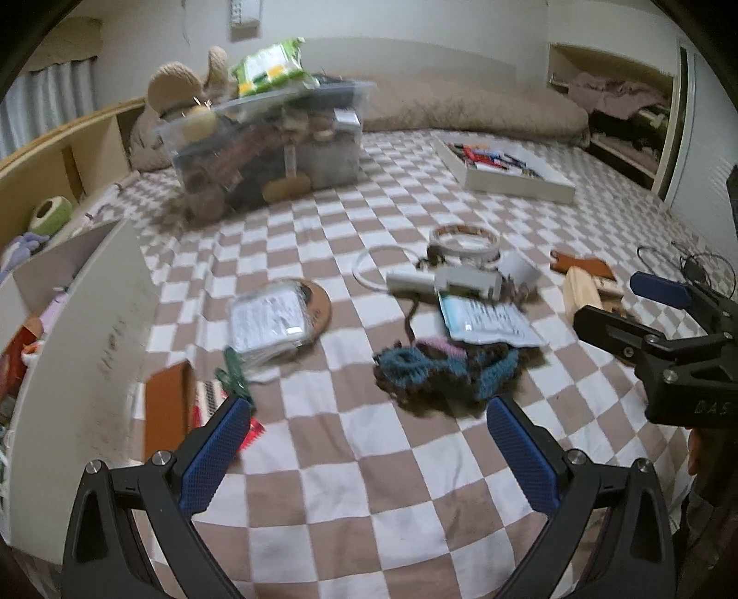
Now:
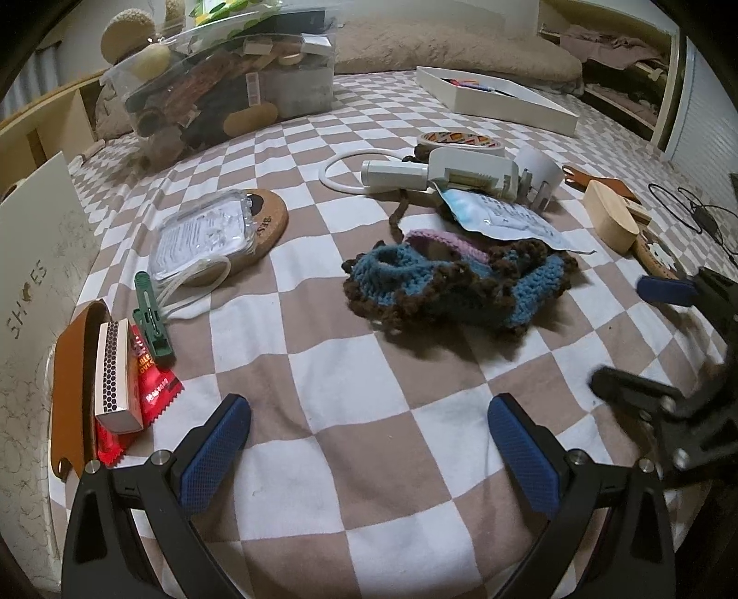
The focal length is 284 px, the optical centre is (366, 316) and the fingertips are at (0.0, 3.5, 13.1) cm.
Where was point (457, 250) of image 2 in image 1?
[446, 352]
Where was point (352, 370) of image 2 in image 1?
[378, 424]
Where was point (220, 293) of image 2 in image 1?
[286, 366]
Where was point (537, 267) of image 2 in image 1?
[500, 360]
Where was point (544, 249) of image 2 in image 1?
[506, 348]
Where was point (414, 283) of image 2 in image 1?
[418, 374]
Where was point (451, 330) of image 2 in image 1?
[439, 400]
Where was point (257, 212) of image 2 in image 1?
[309, 303]
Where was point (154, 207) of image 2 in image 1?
[211, 273]
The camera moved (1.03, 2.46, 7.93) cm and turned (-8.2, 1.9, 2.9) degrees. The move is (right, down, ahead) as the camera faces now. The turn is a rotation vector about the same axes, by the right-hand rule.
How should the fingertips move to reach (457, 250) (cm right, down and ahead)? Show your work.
Match in image 1: (446, 352)
Lens distortion: too large to triangulate
Estimated depth ≈ 11.7 cm
Right of the camera ≈ 4.0 cm
Down from the camera ≈ -2.9 cm
From the fingertips = (right, down, depth) - fingertips = (4.0, -2.9, 11.7) - (0.0, 3.5, 13.1) = (4.0, -6.4, -1.4) cm
Between the fingers? no
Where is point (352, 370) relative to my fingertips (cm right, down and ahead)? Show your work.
Match in image 1: (378, 424)
Lens distortion: too large to triangulate
Estimated depth ≈ 11.3 cm
Right of the camera = (x - centre x) * depth / focal length = (352 - 366) * 11.3 / 284 = -0.6 cm
Down from the camera = (y - centre y) * depth / focal length = (370 - 316) * 11.3 / 284 = 2.1 cm
From the fingertips = (right, down, depth) - fingertips = (-0.6, 2.1, 11.3) - (0.0, 3.5, 13.1) = (-0.6, -1.4, -1.8) cm
Between the fingers? maybe
